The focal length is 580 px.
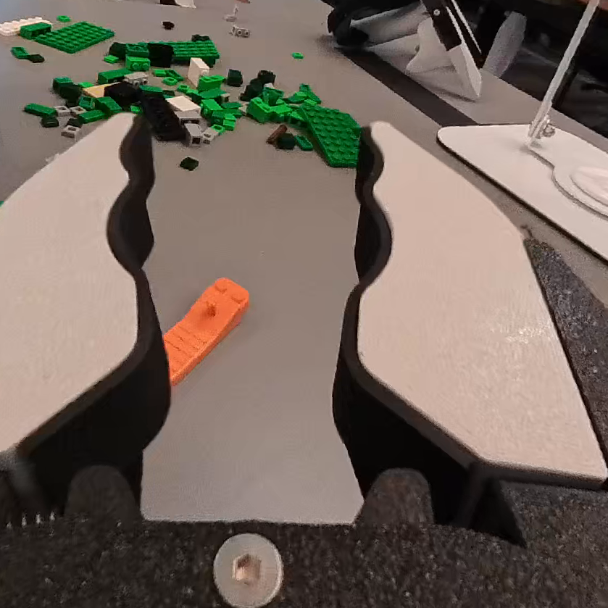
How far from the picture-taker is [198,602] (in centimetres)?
5.4

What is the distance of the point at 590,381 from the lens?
0.255 feet

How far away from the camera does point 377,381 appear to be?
0.075 meters

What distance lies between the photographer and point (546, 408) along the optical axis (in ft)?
0.244

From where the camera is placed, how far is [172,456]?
7.56 inches

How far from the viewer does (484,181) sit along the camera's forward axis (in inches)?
16.12

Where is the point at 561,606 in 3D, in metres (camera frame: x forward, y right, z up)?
(0.057, 0.020, -0.023)

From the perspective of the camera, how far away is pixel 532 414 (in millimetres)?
74

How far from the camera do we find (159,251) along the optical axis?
0.259 m

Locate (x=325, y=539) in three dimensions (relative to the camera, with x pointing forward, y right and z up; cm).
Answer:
(5.8, 0.1, -1.9)

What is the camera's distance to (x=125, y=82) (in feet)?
1.163
